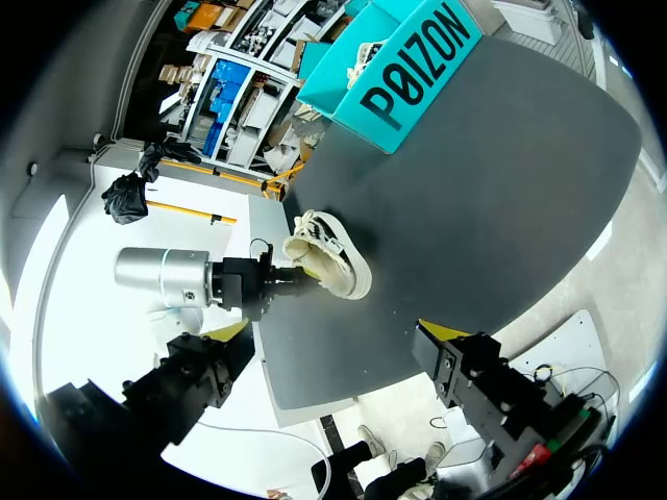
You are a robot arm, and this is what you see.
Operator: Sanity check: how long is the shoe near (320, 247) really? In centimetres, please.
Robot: 18.6
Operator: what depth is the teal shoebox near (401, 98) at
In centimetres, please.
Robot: 31.1
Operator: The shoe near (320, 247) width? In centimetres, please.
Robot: 10.6
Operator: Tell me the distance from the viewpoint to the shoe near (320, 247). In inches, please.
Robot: 15.6
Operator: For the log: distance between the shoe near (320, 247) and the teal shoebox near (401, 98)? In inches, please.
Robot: 12.3
